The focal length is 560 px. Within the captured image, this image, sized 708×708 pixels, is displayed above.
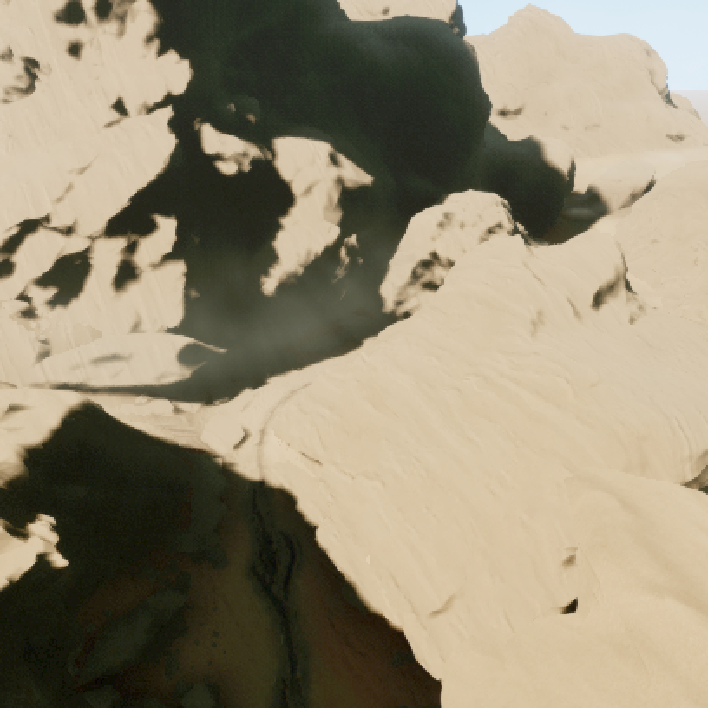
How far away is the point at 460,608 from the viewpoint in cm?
2557

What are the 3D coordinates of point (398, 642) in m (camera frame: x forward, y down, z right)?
(28.57, 15.82, 2.41)

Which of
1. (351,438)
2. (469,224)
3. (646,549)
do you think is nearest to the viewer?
(646,549)

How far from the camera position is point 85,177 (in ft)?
159

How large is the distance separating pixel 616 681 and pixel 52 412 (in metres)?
27.9

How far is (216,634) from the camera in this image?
29911 mm

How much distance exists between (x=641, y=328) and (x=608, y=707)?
33.5 m

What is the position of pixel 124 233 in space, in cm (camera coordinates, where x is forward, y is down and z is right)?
(4755, -908, -1772)

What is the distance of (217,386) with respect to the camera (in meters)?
51.3

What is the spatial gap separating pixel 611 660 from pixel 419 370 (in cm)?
2712

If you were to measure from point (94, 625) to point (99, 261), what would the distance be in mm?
29800

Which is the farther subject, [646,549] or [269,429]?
[269,429]

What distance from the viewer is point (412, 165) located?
68005mm

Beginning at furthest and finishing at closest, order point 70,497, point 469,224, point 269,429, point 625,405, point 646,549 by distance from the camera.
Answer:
point 469,224
point 269,429
point 625,405
point 70,497
point 646,549

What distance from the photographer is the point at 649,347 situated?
3456 cm

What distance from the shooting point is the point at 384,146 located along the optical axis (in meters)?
66.7

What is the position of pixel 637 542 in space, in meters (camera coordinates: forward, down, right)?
(7.75, 2.86, 4.33)

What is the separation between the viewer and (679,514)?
7.80 meters

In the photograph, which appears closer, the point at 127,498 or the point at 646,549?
the point at 646,549

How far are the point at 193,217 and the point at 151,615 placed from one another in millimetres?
31651

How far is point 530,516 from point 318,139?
43.1m

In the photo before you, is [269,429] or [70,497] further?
[269,429]

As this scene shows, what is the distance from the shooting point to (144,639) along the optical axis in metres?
28.1
